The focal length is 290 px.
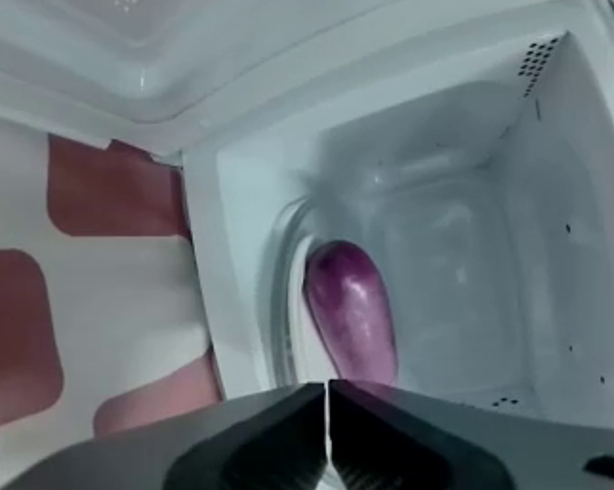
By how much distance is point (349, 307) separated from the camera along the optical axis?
153mm

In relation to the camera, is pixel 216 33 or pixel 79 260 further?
pixel 79 260

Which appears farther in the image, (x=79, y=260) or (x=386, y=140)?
(x=386, y=140)

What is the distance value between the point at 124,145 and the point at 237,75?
0.296 feet

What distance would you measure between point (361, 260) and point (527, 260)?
21.6 cm

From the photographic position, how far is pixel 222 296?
0.485ft

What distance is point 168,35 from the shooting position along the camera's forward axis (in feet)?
0.26

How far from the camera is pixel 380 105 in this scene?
122 millimetres

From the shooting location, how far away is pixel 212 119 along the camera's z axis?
4.79 inches

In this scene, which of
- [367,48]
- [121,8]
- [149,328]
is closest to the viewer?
[121,8]

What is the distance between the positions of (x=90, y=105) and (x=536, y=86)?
0.21 meters

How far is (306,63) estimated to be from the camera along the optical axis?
3.80 inches

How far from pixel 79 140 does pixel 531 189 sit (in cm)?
31.2

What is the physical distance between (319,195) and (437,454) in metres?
0.21

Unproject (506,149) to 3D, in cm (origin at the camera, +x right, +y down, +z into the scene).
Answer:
(18.0, -8.6, 22.0)

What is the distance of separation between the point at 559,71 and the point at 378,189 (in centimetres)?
24.5

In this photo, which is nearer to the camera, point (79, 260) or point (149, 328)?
point (79, 260)

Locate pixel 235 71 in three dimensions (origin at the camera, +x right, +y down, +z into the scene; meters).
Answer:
(-0.027, -0.065, 0.096)

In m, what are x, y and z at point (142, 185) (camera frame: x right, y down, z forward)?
(-0.095, -0.033, 0.152)

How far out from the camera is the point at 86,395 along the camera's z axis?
0.10 metres

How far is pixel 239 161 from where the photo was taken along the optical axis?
15.7 centimetres

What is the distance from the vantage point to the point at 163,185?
16.5 centimetres

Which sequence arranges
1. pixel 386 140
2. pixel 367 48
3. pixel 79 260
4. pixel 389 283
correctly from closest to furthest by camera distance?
pixel 367 48
pixel 79 260
pixel 386 140
pixel 389 283
